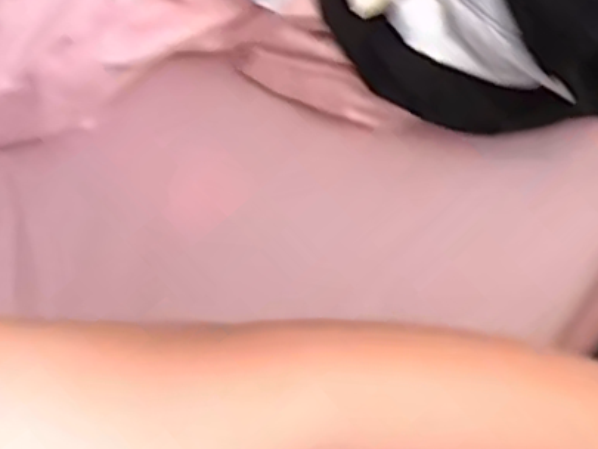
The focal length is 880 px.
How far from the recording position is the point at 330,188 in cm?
71.5

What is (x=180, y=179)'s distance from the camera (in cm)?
73.0

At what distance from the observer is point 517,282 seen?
66.0 cm

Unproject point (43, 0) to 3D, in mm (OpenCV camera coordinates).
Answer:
(-185, -164, 655)

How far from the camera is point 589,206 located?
662 mm

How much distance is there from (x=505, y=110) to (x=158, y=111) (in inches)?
11.39

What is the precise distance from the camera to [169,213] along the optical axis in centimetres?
72.4

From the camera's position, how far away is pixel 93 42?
0.685 meters

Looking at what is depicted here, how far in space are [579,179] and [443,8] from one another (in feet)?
0.564

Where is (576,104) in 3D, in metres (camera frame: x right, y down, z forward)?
(0.198, -0.086, 0.608)

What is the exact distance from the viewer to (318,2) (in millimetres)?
670

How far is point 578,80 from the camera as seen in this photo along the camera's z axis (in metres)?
0.584

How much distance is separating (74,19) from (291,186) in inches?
8.23

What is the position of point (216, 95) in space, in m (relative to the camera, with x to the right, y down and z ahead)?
(-0.068, -0.110, 0.747)

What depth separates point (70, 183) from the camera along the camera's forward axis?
0.735 metres
